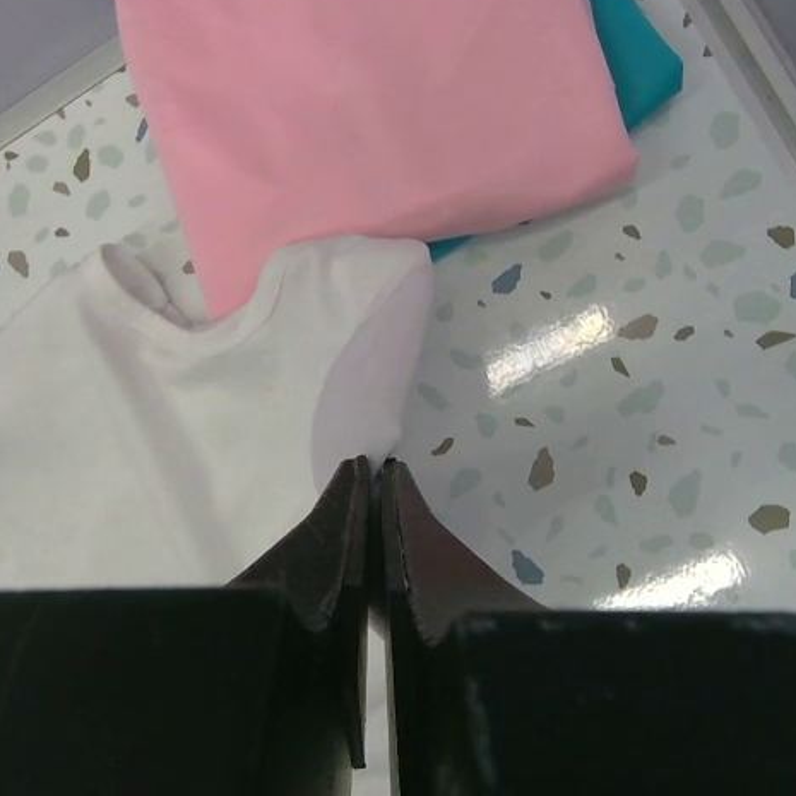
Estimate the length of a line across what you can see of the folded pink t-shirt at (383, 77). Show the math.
Actual span ≈ 22.9 cm
Opposite edges: (157, 149), (591, 12)
Span in pixels = √((591 - 157)² + (149 - 12)²) = 455 px
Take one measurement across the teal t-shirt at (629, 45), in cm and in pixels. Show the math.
Actual span ≈ 2.7 cm
Opposite edges: (604, 53), (660, 36)
Span in pixels = √((660 - 604)² + (53 - 36)²) = 59 px
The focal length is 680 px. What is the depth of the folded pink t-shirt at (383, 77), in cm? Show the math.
Depth = focal length · actual span / span in pixels = 680 · 22.9 / 455 = 34.2 cm
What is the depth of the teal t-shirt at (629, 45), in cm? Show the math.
Depth = focal length · actual span / span in pixels = 680 · 2.7 / 59 = 31.1 cm
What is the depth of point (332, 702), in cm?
5.3
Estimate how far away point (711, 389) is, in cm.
34.3
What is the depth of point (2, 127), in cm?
43.3
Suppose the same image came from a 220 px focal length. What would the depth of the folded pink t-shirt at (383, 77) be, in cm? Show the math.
Depth = focal length · actual span / span in pixels = 220 · 22.9 / 455 = 11.1 cm
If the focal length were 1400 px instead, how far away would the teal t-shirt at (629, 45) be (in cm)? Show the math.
Depth = focal length · actual span / span in pixels = 1400 · 2.7 / 59 = 64.1 cm
